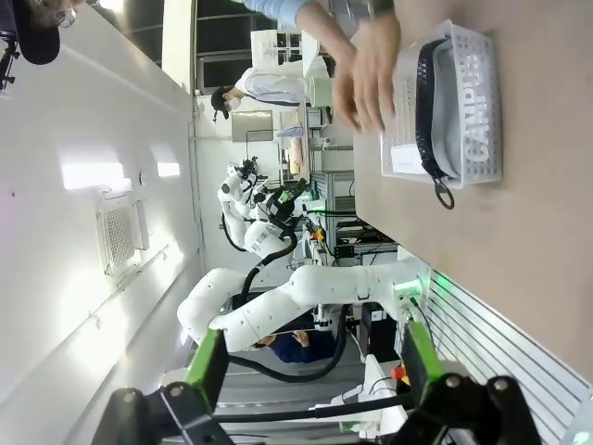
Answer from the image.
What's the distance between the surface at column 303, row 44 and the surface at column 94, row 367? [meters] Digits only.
2.78
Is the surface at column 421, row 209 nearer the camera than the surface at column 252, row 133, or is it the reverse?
surface at column 421, row 209
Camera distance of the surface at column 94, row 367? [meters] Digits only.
2.08
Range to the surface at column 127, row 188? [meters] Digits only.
3.09
